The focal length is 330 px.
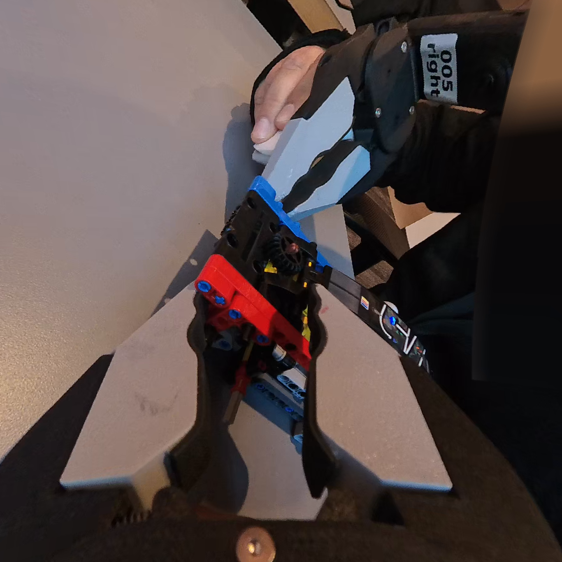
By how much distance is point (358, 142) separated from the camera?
237 mm

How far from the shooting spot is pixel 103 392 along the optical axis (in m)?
0.075

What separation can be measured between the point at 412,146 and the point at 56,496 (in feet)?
1.566

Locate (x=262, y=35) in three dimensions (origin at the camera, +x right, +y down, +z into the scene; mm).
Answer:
(-25, -291, 438)

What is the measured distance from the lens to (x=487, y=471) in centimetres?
6.4

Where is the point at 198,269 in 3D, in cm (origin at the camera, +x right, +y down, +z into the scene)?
(-4.7, -0.5, 18.4)

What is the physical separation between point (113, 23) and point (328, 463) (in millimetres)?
280

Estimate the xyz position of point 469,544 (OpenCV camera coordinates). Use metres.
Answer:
(0.030, 0.043, 0.051)

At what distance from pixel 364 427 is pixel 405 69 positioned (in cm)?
25.3

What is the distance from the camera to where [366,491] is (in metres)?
0.061

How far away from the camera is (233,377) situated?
16.5 centimetres

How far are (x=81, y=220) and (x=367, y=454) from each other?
14.5cm

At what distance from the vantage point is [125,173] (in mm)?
175

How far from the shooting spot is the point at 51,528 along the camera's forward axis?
48 mm

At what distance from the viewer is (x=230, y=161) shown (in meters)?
0.258

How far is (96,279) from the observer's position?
137 millimetres
